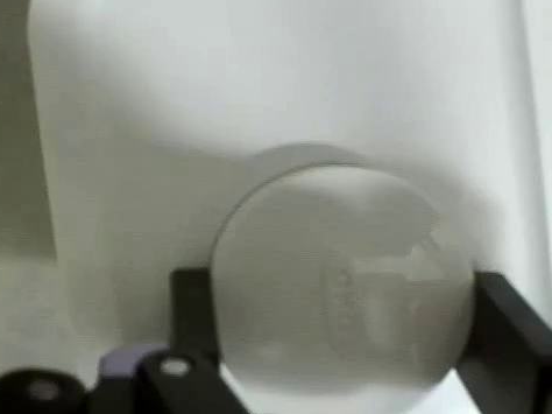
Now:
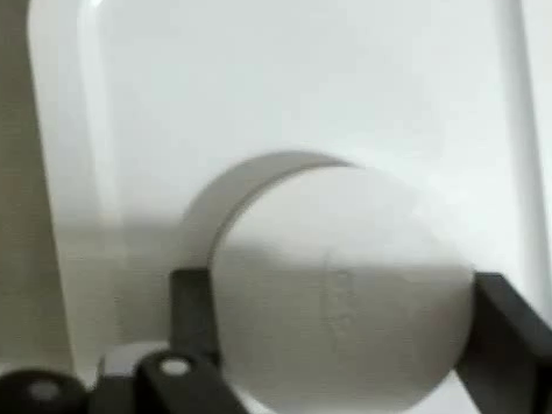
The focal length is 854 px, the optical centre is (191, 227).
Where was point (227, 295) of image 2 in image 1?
moved
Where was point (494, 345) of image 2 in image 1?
on the gripper
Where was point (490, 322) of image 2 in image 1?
on the gripper
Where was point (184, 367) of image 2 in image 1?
on the gripper
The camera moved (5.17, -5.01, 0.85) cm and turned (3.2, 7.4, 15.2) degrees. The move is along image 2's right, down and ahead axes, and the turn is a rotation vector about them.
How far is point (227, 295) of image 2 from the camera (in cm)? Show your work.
In image 1: it moved, so can't triangulate
Depth by eye ≈ 17.3 cm
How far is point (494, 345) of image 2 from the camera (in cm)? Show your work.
In image 1: it moves with the camera, so can't triangulate
Depth by eye ≈ 15.1 cm
